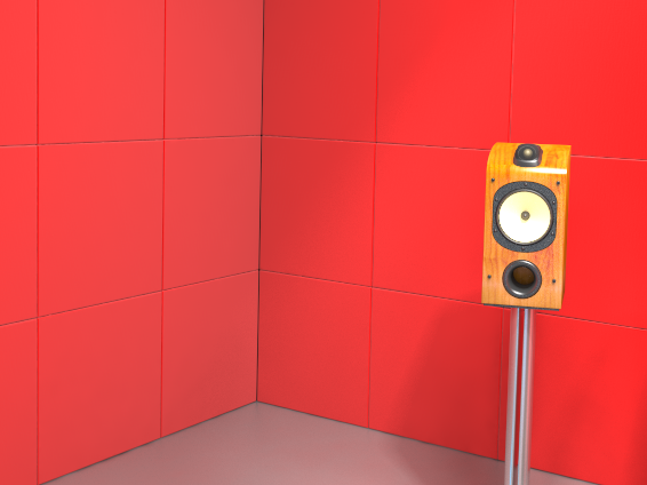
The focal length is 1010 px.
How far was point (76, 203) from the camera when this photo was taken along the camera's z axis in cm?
307

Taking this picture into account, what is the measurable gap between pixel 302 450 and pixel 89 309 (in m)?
0.83

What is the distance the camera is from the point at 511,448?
2.69 m

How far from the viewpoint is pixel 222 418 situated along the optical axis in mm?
3695

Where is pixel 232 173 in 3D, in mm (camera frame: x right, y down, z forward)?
(-322, -247, 3622)

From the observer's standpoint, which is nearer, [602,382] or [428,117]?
[602,382]

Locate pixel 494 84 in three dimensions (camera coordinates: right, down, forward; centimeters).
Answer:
(54, -50, 315)

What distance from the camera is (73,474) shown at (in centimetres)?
318

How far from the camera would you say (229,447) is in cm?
340

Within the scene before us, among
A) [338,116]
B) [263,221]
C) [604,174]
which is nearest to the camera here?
[604,174]

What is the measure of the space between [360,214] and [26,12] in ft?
4.22

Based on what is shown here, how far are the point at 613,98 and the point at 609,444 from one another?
104 centimetres

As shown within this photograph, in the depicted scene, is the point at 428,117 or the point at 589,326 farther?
the point at 428,117

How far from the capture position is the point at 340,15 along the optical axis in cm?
346

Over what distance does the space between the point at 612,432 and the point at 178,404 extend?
144 centimetres

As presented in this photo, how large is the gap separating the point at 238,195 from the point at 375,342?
720 mm

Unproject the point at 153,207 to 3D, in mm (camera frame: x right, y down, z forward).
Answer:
(-549, -115, 3328)

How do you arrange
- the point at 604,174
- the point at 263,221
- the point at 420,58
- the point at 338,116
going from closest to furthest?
the point at 604,174 < the point at 420,58 < the point at 338,116 < the point at 263,221

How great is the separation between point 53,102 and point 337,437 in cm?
146

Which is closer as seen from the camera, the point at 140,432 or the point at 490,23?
the point at 490,23

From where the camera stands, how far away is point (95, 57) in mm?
3056

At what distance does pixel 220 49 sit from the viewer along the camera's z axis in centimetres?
349

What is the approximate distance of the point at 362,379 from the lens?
11.8ft
